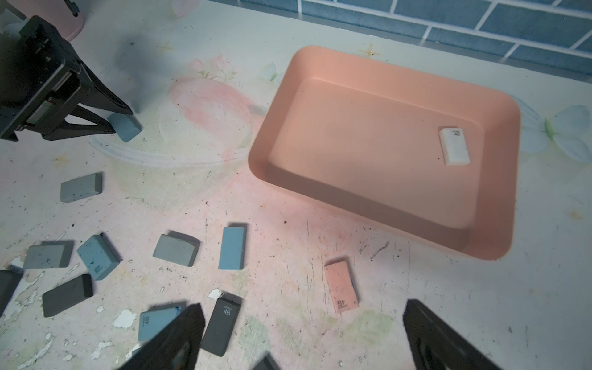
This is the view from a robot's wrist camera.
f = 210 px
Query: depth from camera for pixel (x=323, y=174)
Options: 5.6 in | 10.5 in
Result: 10.5 in
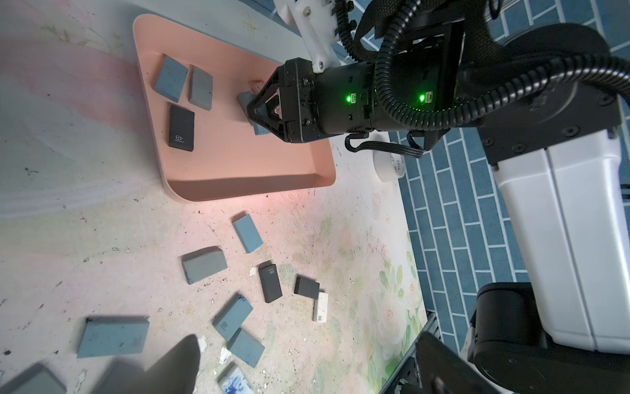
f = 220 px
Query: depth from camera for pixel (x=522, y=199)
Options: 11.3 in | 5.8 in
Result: 5.8 in
